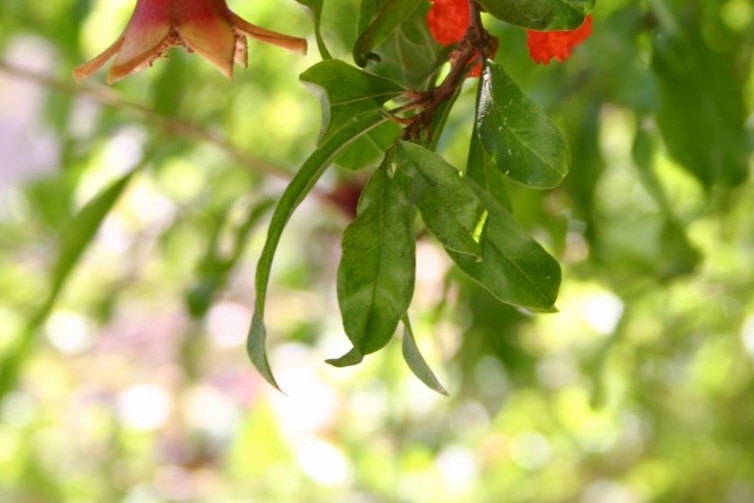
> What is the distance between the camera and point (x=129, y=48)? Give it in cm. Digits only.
47.7
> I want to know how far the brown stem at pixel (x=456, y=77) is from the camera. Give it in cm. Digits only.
48.2
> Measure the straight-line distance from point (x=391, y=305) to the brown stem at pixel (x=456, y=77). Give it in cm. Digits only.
5.7
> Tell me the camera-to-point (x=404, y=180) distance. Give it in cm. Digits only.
46.6
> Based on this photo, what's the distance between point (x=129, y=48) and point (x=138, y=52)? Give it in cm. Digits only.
0.4
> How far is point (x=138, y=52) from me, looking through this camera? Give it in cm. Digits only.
47.4
